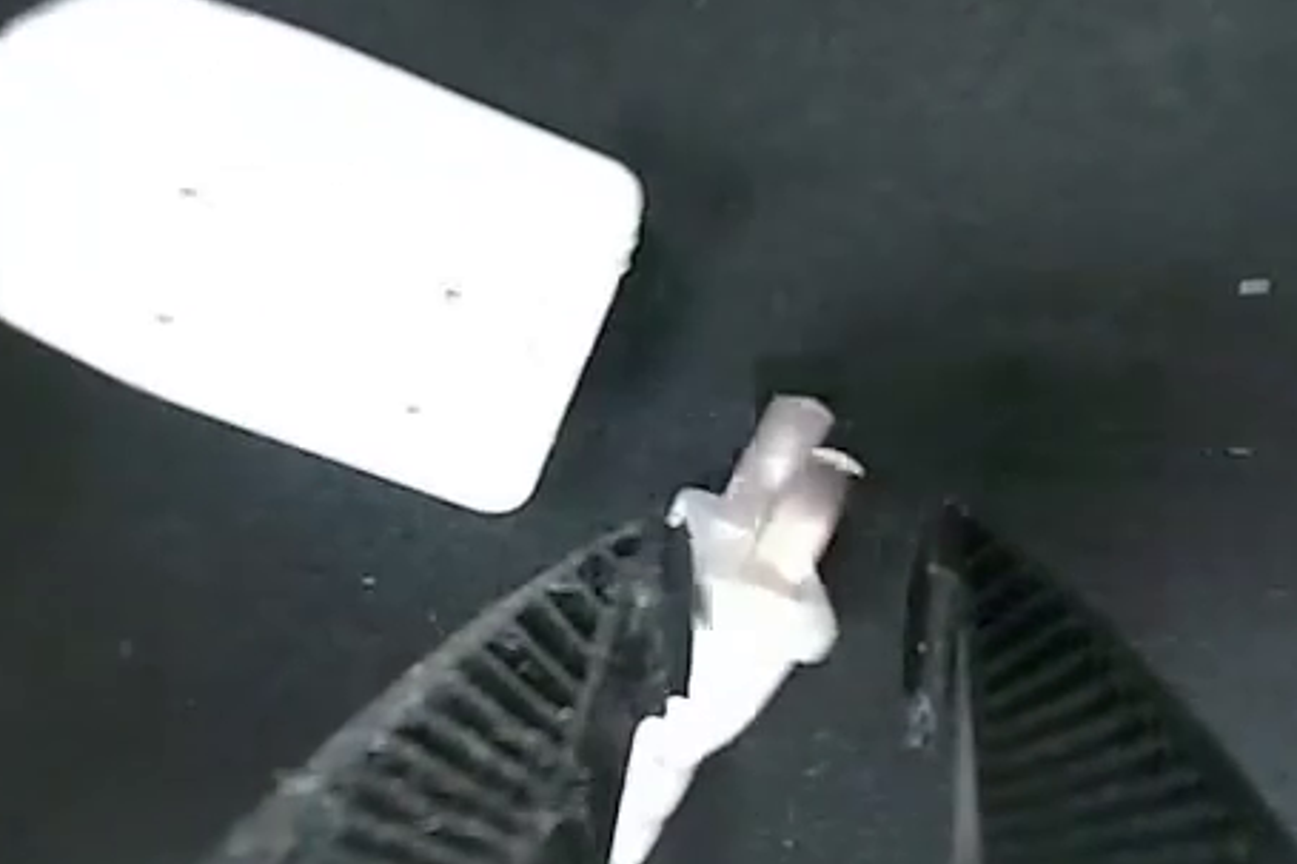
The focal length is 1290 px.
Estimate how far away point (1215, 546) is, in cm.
13.9
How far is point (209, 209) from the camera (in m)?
0.105
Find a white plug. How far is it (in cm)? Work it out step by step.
Pixel: (292, 238)
Edge pixels: (180, 402), (329, 41)
Span in pixels = sqrt((329 - 180)^2 + (402 - 41)^2) = 391 px
True span: about 3.4 cm
Depth = focal length * true span / span in pixels = 1290 * 3.4 / 391 = 11.2 cm
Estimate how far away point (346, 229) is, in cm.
10.5
